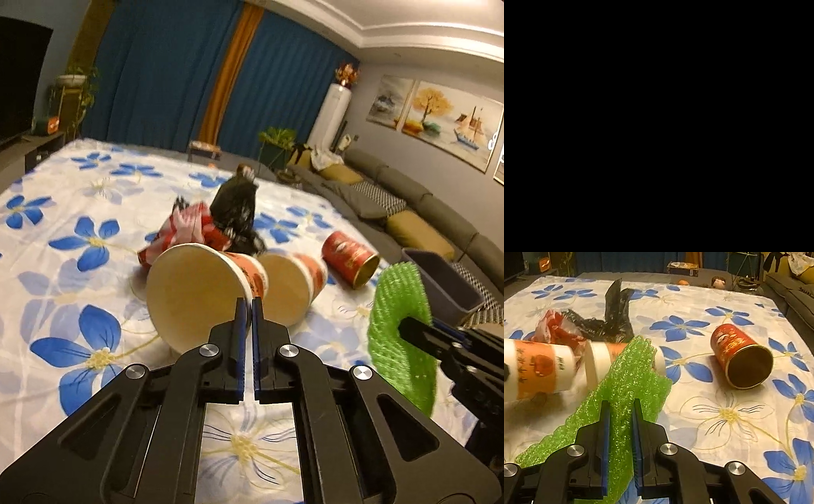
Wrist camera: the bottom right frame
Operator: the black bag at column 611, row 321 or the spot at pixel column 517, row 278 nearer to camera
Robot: black bag at column 611, row 321
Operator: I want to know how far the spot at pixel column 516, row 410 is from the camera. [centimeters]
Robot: 22.4
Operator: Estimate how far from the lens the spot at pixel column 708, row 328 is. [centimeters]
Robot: 40.7
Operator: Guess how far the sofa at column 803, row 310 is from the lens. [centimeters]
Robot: 143.4
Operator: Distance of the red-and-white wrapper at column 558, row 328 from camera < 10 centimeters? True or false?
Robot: False
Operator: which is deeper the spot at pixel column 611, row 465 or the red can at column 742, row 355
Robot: red can at column 742, row 355
